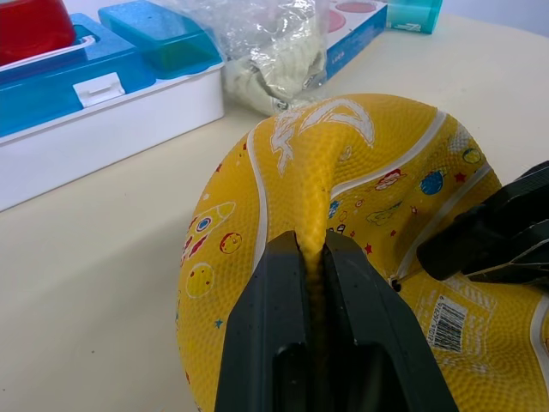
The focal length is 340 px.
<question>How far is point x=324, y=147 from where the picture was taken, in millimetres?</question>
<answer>Somewhere near 90 millimetres.</answer>
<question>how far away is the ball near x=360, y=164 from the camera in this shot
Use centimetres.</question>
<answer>About 11.5 centimetres.</answer>
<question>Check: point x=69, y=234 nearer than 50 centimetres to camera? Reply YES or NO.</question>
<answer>YES</answer>
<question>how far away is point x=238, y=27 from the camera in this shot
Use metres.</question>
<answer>Maybe 0.343 metres.</answer>
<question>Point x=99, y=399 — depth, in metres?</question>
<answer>Estimated at 0.186 metres.</answer>
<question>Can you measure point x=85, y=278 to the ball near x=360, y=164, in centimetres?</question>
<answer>Just about 22.3 centimetres.</answer>
